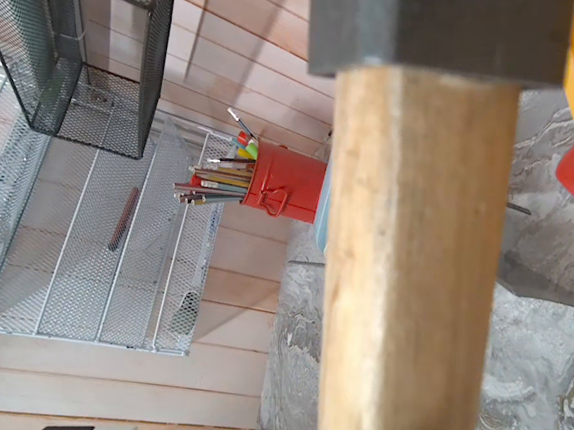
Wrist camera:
### Find the distance between the long pale wooden handle at 404,272 and the camera. Answer in centimetres.
about 5.7cm

### What's the range from the camera to the spot at 478,245? Answer in centimetres.
about 5.6cm

### Give the depth of the spot at 262,398 relative to the camera. Answer in centimetres.
about 74.0cm

### Could you check if the spot at 123,102 is closer to the camera than 40cm? Write 1 for yes and 0 for no.
0

